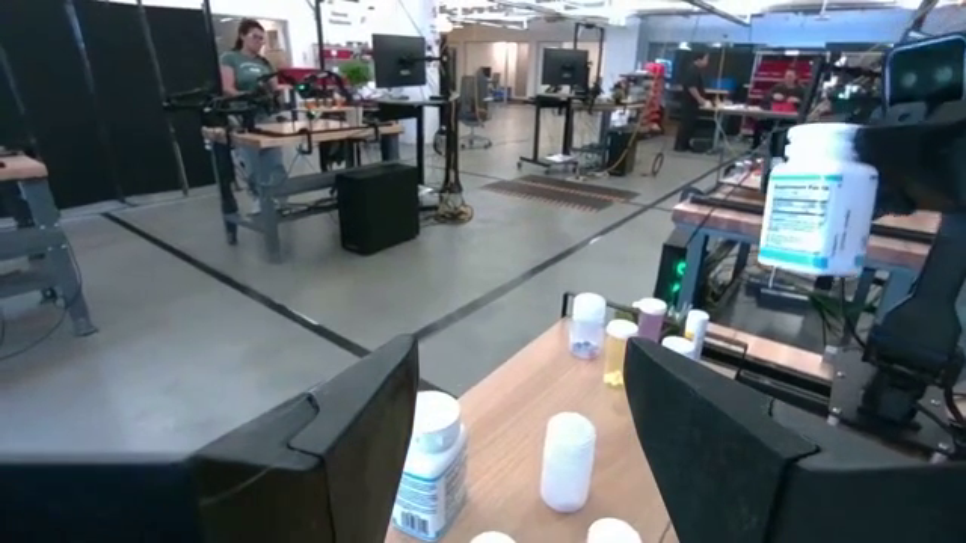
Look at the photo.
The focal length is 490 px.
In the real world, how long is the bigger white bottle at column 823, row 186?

9.8 centimeters.

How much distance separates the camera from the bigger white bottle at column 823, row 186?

29.1 centimeters.

